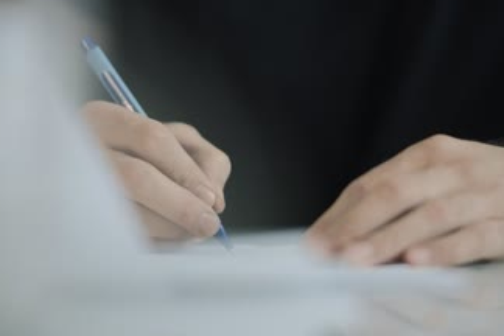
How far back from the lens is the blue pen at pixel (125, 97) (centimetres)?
About 63.6 centimetres from the camera.
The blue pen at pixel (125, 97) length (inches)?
I'd put the blue pen at pixel (125, 97) at 5.3 inches.
